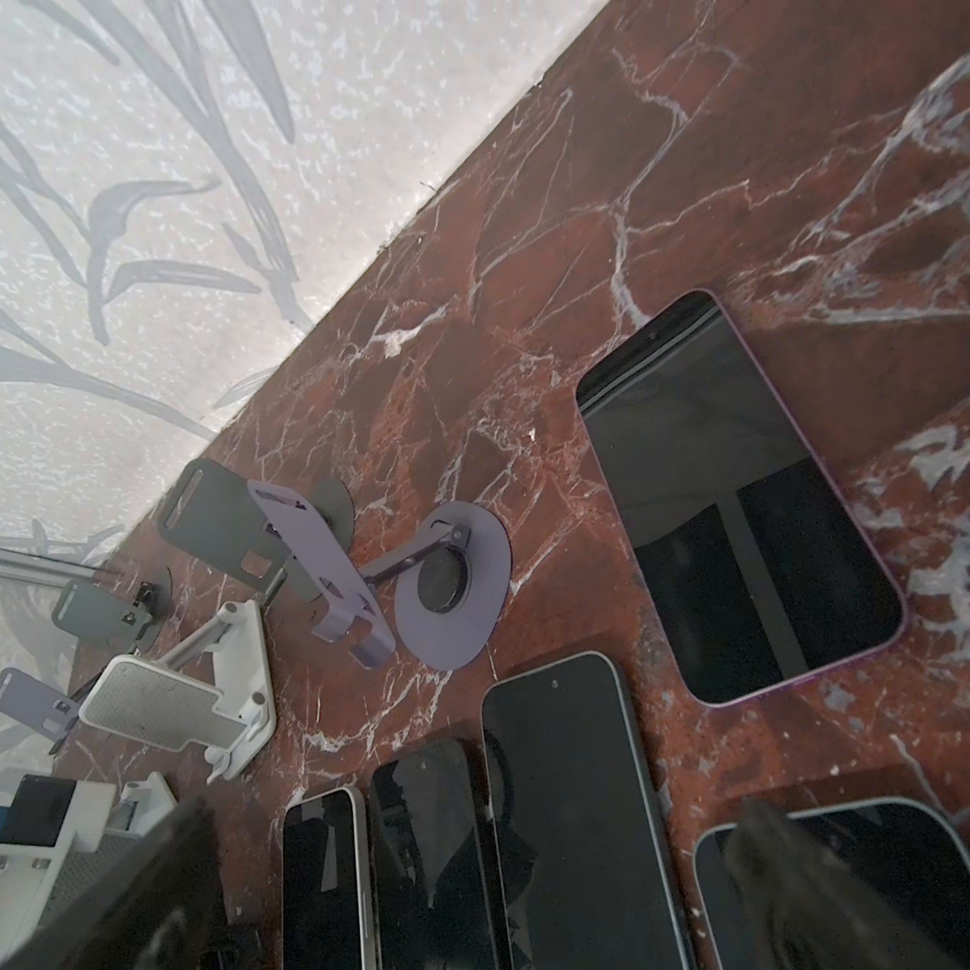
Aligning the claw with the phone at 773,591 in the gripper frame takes 10 cm right and 2 cm down.
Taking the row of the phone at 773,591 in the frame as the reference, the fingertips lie below it.
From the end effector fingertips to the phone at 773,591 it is 14 cm.
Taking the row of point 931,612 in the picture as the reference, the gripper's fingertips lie below it.
